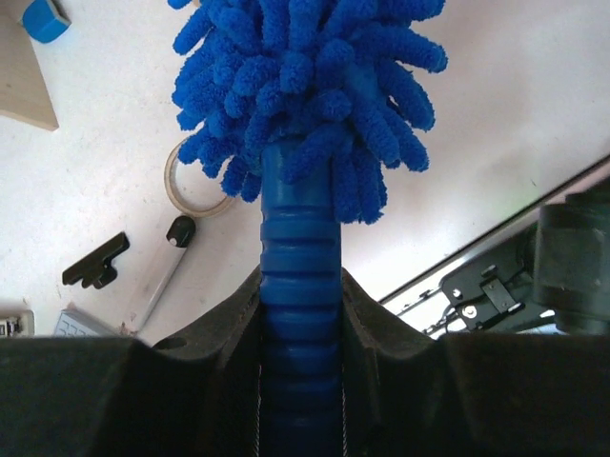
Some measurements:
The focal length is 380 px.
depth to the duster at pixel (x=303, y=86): 9.9 cm
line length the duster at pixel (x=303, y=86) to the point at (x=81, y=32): 51.2 cm
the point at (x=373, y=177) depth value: 11.2 cm
